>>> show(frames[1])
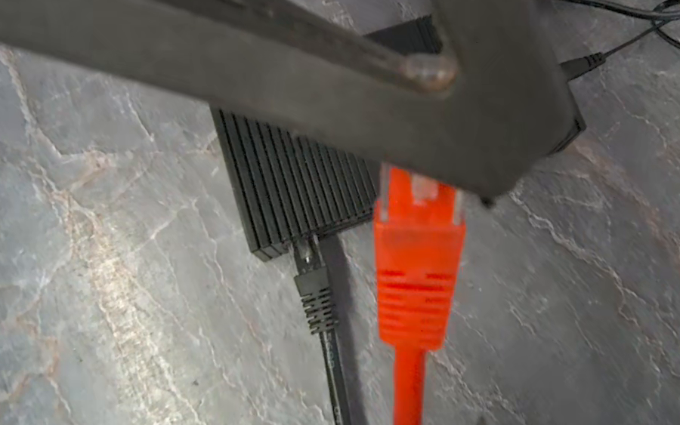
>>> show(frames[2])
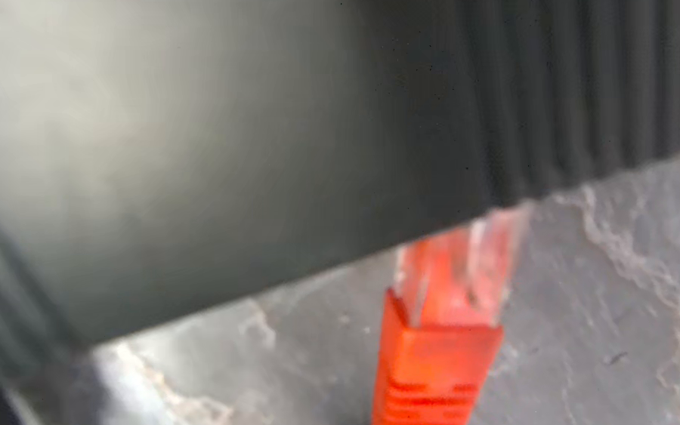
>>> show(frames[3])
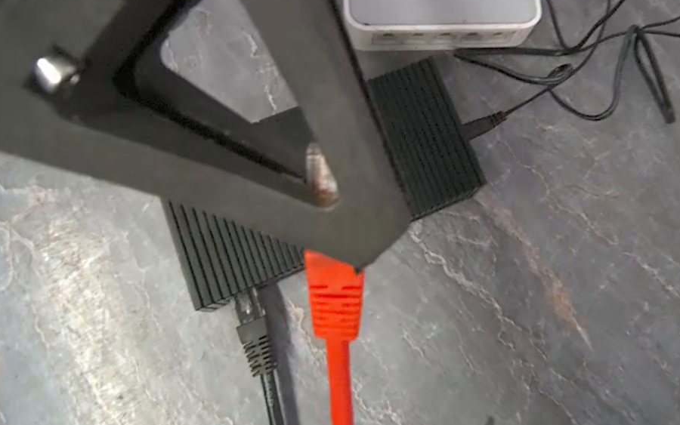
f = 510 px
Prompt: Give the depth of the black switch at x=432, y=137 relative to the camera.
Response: Approx. 23.7 centimetres.

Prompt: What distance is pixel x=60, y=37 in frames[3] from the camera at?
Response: Approx. 8.0 centimetres.

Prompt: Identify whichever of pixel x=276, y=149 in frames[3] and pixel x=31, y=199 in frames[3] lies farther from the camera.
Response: Pixel x=31, y=199 in frames[3].

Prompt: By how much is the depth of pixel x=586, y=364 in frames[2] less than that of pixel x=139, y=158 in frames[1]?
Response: 13.4 centimetres.

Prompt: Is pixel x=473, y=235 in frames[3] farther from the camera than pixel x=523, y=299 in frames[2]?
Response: Yes.

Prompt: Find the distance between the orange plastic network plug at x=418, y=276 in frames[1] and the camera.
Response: Approx. 7.6 centimetres.

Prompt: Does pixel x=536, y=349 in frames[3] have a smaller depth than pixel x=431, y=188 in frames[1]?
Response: No.

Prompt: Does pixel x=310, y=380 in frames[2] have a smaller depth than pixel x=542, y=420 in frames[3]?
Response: Yes.

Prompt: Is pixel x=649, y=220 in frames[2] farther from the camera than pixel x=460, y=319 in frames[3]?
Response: No.

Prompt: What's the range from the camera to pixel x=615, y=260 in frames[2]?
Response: Approx. 8.4 centimetres.

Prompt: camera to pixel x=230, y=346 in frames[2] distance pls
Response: Approx. 8.5 centimetres.

